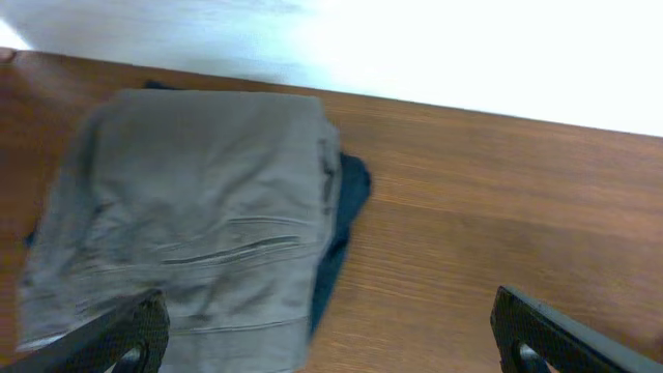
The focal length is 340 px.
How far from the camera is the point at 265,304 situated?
264mm

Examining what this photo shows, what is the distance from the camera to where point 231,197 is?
295mm

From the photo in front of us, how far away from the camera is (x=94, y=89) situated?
449 millimetres

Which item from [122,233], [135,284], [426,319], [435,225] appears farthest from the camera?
[435,225]

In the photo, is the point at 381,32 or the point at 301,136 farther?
the point at 381,32

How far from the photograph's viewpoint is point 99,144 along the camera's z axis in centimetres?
31.0

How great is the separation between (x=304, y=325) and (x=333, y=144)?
172 mm

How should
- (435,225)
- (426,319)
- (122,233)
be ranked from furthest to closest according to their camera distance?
(435,225)
(426,319)
(122,233)

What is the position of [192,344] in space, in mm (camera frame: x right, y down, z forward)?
(-110, 123, 262)

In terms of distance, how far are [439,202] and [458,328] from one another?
138 mm

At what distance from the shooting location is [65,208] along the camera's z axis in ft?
0.979

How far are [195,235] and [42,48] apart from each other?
40.3 cm

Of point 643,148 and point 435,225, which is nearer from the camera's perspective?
point 435,225

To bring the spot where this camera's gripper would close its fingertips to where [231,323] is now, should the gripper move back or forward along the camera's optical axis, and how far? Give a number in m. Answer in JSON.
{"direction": "forward", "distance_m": 0.171}

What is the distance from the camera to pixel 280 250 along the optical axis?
0.275 metres

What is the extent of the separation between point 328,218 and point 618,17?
325 mm

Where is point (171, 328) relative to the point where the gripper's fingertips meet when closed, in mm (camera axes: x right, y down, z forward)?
(-124, 77, 165)

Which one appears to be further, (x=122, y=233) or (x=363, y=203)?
(x=363, y=203)

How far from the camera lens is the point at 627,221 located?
39.2cm

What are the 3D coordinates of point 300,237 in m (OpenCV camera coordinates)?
(-0.026, 0.042, 0.282)

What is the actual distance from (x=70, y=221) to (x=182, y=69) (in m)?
0.257

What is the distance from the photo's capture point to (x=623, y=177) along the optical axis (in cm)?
41.4

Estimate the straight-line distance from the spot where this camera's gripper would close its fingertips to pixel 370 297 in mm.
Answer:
273

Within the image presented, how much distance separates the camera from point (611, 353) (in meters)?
0.059

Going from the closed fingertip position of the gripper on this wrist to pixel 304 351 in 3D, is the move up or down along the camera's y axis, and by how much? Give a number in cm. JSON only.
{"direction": "down", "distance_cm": 10.0}

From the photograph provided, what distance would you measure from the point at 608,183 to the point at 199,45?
53.5 cm

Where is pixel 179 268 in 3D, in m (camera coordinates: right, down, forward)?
(-0.132, 0.070, 0.289)
